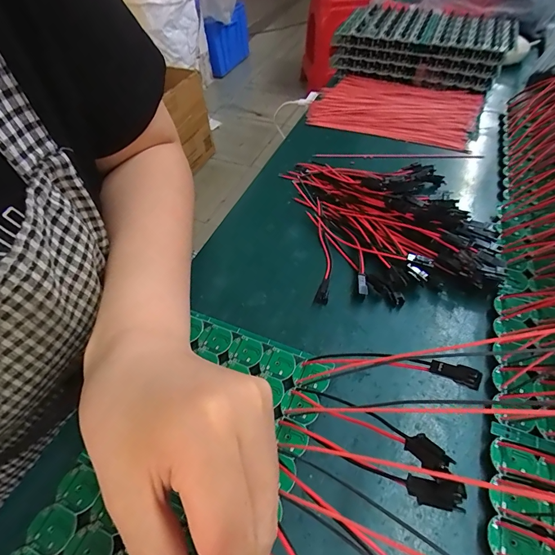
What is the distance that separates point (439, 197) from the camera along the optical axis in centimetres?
29.6

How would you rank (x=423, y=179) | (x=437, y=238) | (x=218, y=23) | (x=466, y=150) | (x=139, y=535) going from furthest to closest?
(x=218, y=23) → (x=466, y=150) → (x=423, y=179) → (x=437, y=238) → (x=139, y=535)

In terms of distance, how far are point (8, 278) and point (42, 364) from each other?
5.1 cm

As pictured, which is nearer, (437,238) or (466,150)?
(437,238)

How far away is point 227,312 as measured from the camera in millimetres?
251

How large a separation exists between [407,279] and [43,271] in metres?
0.22

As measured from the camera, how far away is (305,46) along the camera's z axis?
182.3 cm

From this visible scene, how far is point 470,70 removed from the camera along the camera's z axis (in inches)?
16.68

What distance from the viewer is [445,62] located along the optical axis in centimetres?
42.1

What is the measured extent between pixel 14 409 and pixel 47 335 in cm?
4.2

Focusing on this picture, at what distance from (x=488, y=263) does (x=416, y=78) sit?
308 mm

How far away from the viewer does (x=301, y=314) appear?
0.832 ft

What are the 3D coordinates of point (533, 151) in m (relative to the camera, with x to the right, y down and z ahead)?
(0.239, -0.117, 0.328)

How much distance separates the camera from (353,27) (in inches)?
17.85

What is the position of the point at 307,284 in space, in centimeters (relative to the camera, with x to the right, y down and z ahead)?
(2.3, 0.5, 26.6)

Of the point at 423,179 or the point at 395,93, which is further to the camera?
the point at 395,93

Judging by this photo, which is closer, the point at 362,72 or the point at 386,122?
the point at 386,122

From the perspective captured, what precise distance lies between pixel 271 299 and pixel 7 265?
6.24 inches

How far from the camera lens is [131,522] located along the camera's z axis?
0.12 meters

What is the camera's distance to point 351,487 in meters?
0.18

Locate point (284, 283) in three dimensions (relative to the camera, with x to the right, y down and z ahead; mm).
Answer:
(5, 4, 267)

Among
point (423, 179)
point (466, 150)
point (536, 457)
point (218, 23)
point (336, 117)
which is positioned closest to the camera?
point (536, 457)

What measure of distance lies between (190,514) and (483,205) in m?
0.33
